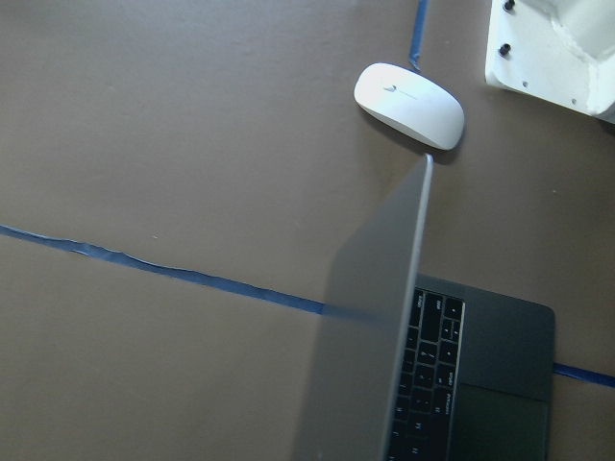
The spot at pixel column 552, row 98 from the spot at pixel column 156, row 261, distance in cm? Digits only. 43.3
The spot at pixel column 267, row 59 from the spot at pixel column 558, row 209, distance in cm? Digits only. 32.4
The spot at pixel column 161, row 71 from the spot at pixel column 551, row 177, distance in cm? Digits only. 39.3
